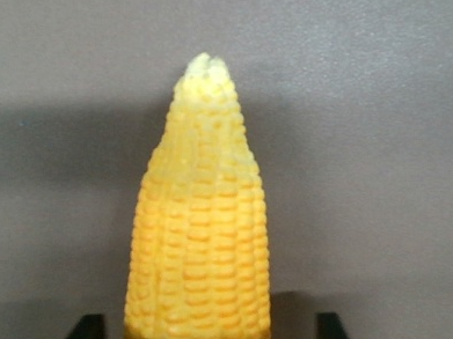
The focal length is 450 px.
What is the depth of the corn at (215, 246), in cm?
13.5
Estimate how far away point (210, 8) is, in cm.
14.7
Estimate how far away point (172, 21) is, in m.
0.147
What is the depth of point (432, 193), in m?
0.159
